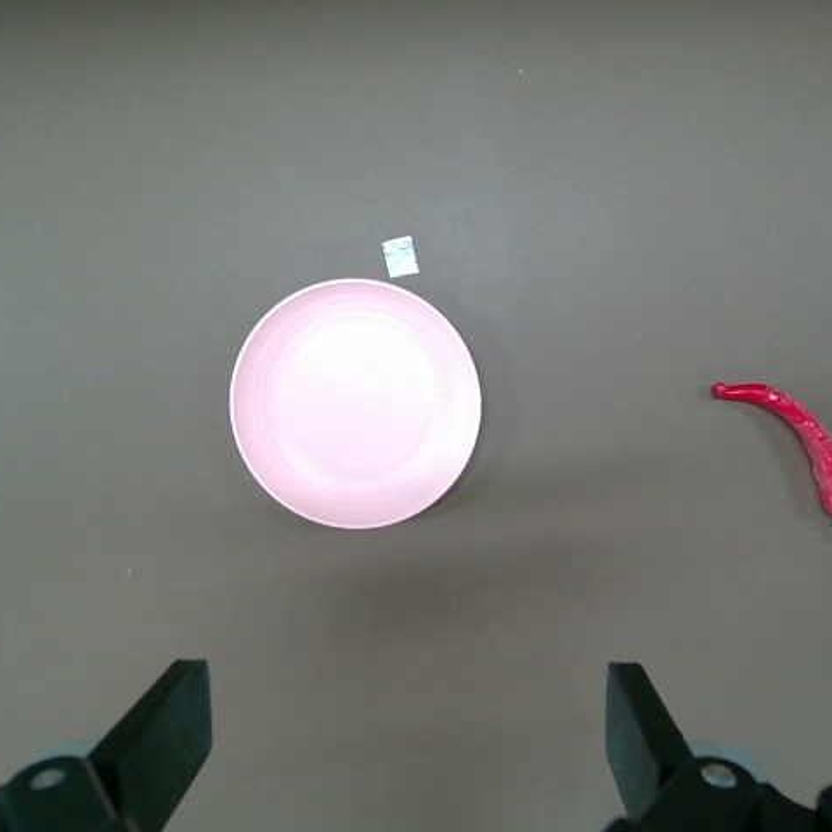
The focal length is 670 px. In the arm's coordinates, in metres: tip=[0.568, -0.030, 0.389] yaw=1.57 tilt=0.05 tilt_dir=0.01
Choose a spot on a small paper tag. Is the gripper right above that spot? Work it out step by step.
Small paper tag: pixel (397, 255)
Spot straight below the gripper: (440, 436)
Offset right in the image ≈ -0.030 m
Offset up in the image ≈ 0.146 m
Image right, in the arm's axes = (cos(yaw), sin(yaw)) = (cos(1.57), sin(1.57)) = (0.001, 1.000)
Image up, in the arm's axes = (-sin(yaw), cos(yaw)) = (-1.000, 0.001)
Move = offset right · image right + offset up · image up = -0.030 · (0.001, 1.000) + 0.146 · (-1.000, 0.001) = (-0.146, -0.030) m
Goal = tip + move = (0.568, -0.030) + (-0.146, -0.030) = (0.422, -0.060) m
Distance to move = √((-0.146)² + (-0.030)²) = 0.149 m
Lined up (within 0.02 m)? 0.149 ≥ 0.02, so no
